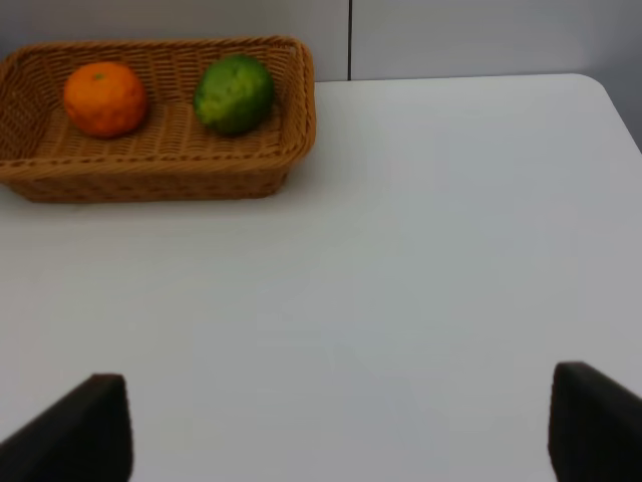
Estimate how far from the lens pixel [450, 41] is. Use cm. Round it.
66
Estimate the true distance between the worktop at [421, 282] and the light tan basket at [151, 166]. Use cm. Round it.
23
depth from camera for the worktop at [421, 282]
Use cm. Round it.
48
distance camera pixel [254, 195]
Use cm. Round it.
55
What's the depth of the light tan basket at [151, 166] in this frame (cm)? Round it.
48
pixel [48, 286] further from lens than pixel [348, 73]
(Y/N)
N
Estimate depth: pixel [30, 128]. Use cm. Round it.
59
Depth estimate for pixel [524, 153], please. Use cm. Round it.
60
